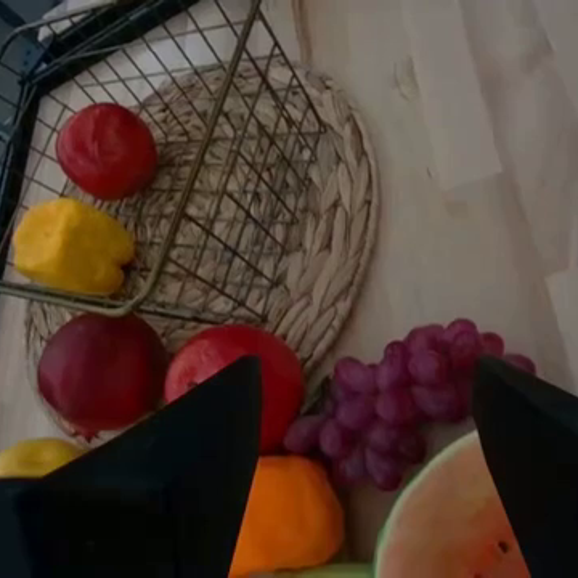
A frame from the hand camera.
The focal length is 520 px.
Input: Scanning this photo from top to bottom, which of the yellow lemon or the red fruit at column 106, row 151 do you reach last? Return JSON.
Output: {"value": "the yellow lemon"}
Input: If the next step is backing off from the red fruit at column 106, row 151, which way, left or right in the camera image, should the gripper head? Return JSON.
Output: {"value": "right"}
